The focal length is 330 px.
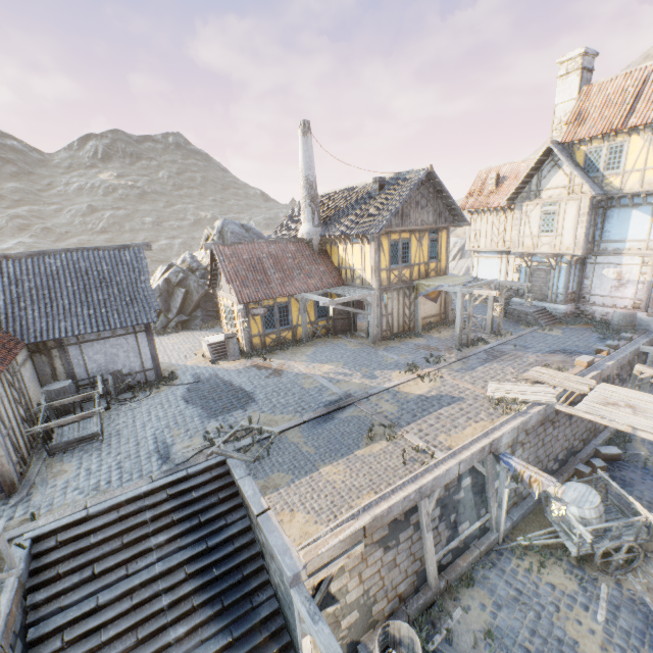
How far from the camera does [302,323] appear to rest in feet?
61.0

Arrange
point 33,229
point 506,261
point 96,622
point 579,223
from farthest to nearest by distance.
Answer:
point 33,229
point 506,261
point 579,223
point 96,622

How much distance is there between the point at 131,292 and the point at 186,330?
9.76m

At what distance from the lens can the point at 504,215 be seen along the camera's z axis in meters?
22.6

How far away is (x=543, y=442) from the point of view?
11.4 m

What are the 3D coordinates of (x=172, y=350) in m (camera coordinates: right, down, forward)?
(-8.97, 1.40, 19.08)

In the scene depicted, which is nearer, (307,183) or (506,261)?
(307,183)

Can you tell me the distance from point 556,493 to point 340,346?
11.4 meters

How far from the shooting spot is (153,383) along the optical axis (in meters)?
14.5

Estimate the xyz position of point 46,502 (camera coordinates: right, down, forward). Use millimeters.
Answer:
(-7070, 4443, 8242)

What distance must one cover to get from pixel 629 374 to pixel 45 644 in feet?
72.3

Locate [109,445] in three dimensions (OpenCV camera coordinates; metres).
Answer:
(-6.93, 3.80, 10.43)

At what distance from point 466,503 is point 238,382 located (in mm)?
9711

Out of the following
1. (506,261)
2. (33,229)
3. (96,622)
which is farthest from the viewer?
(33,229)

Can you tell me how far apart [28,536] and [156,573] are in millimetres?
2953

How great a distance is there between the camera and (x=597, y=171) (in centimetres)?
1712

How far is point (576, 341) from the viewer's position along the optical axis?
1641 centimetres

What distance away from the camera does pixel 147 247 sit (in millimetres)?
14961

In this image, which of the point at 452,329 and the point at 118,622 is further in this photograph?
the point at 452,329

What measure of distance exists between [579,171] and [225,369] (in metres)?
20.8

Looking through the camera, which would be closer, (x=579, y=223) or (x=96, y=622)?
(x=96, y=622)

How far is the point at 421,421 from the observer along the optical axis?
10570 millimetres

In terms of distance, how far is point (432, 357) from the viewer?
614 inches
